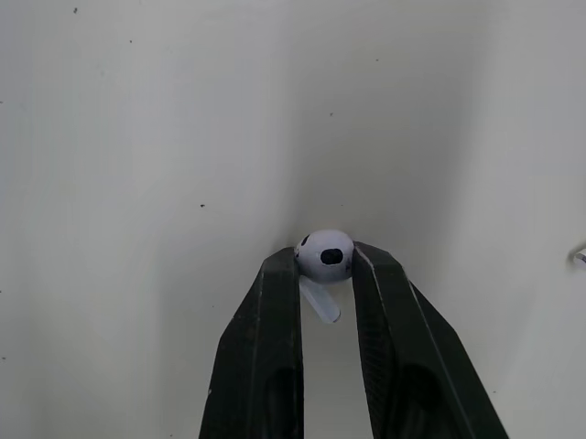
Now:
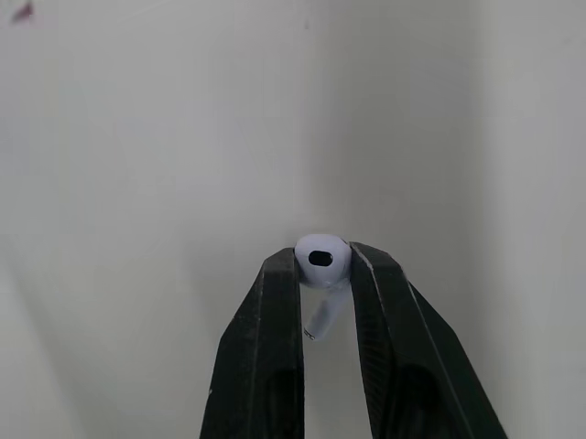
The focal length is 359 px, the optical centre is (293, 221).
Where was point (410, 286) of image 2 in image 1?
on the gripper
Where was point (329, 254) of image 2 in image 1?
moved
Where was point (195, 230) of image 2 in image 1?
[469, 201]
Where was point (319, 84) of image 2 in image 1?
out of view
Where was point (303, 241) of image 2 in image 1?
moved
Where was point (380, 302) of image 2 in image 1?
on the gripper
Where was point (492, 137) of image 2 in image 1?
out of view
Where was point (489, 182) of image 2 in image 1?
out of view
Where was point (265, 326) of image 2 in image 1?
on the gripper
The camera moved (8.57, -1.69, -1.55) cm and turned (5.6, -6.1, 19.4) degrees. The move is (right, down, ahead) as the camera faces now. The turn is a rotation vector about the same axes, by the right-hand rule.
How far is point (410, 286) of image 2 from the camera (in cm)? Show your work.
Match in image 1: it moves with the camera, so can't triangulate
Depth ~ 7.5 cm
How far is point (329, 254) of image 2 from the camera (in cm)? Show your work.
Match in image 1: it moved, so can't triangulate
Depth ~ 9.6 cm
